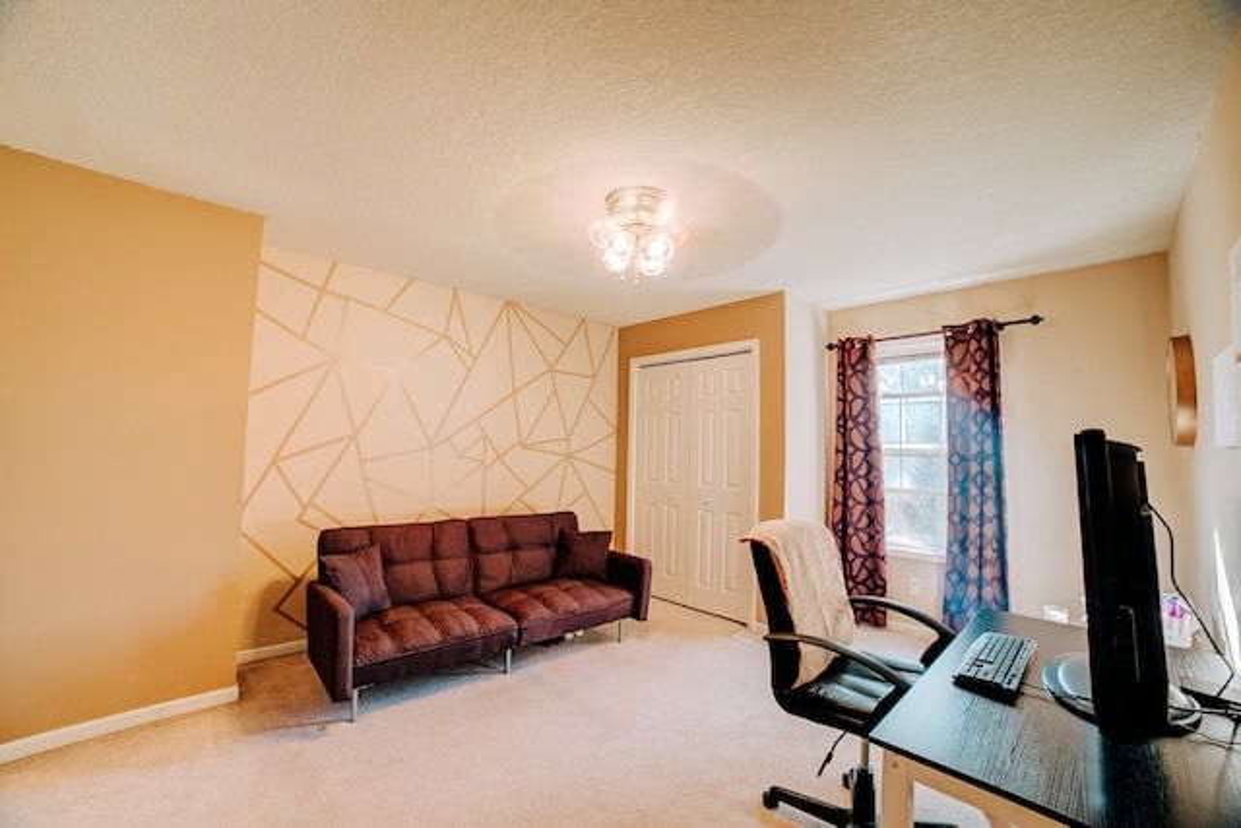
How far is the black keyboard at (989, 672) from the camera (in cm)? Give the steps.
Endpoints: (965, 654), (1026, 675)
Real span ≈ 18.0 cm
Span in pixels = √((1026 − 965)² + (675 − 654)²) = 65 px
Focal length ≈ 510 px
Depth = focal length × real span / span in pixels = 510 × 18.0 / 65 = 141.2 cm
